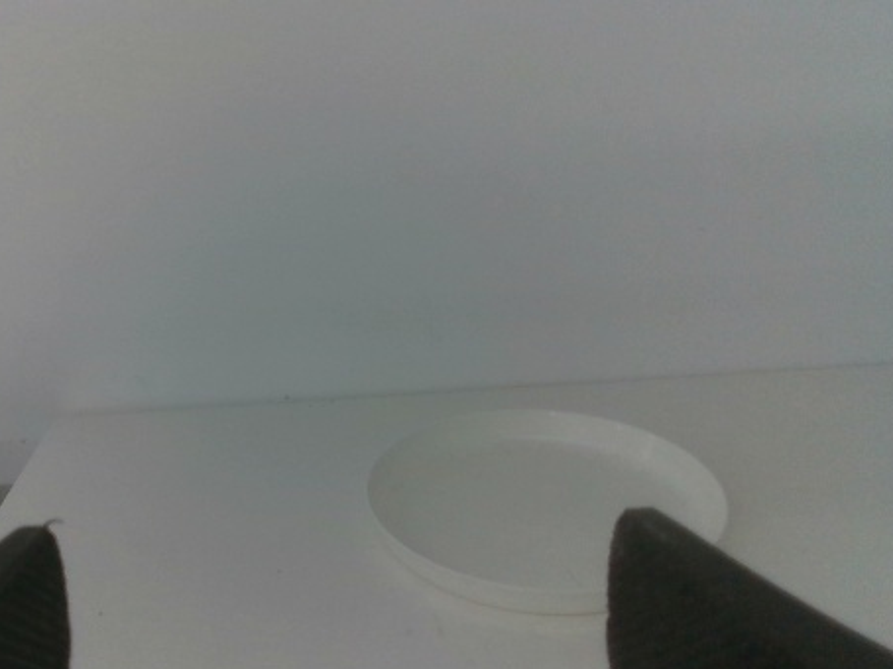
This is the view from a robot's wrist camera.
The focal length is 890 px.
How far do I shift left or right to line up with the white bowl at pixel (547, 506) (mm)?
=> Right by 127 mm
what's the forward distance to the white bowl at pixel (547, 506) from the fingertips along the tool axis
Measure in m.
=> Approx. 0.320 m
